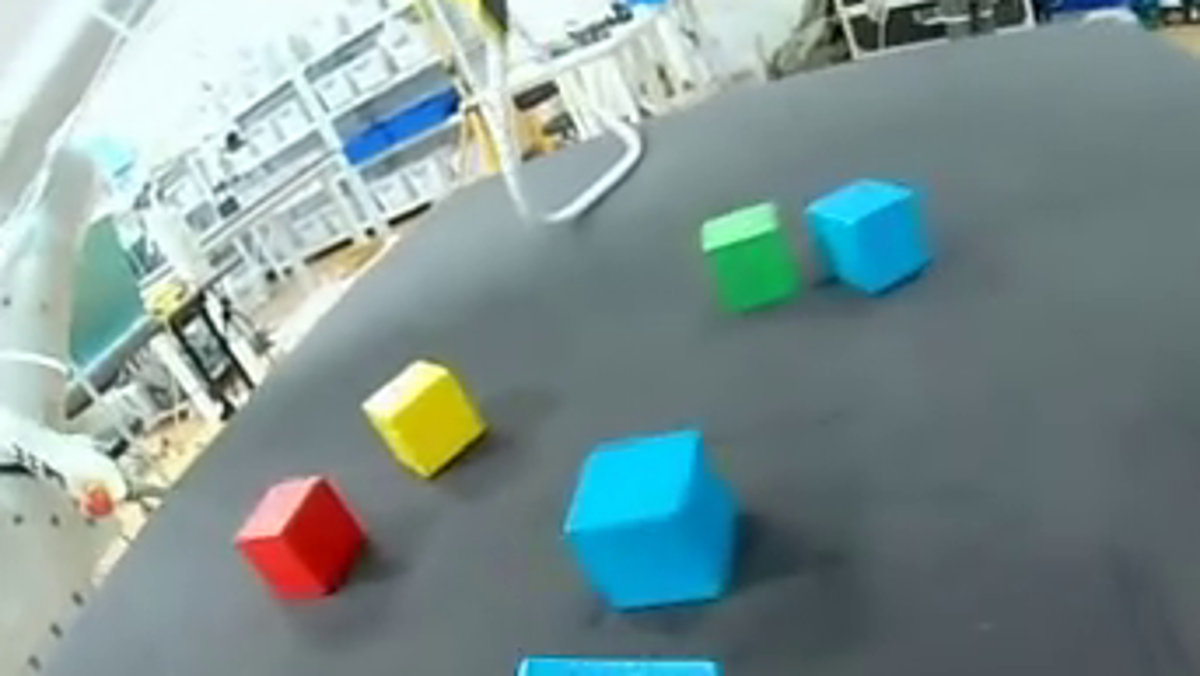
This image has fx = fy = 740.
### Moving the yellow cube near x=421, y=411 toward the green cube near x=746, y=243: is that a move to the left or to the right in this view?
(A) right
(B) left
A

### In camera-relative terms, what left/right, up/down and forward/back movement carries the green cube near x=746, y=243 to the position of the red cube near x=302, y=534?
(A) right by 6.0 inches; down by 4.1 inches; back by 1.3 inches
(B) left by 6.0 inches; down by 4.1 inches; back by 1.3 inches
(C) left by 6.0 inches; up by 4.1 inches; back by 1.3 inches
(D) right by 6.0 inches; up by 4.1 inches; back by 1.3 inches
B

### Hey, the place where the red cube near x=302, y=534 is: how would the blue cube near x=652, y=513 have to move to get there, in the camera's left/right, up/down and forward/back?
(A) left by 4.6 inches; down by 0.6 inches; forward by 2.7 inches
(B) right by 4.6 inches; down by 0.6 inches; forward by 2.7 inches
A

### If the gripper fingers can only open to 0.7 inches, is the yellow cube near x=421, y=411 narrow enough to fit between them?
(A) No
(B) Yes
A

